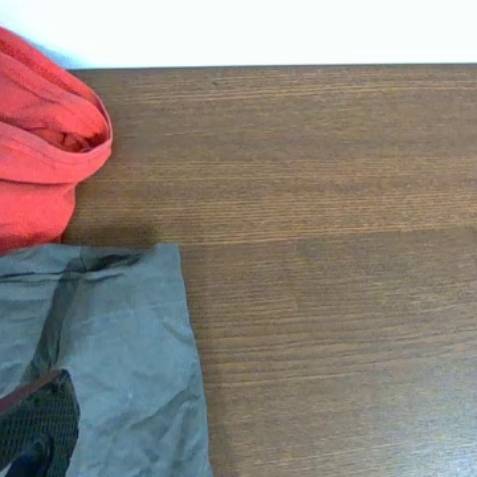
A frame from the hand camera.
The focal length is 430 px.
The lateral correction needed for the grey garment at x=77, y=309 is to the left.
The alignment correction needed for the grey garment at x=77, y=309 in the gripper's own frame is 0.129 m to the left and 0.082 m down.
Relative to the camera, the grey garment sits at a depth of 0.263 m.
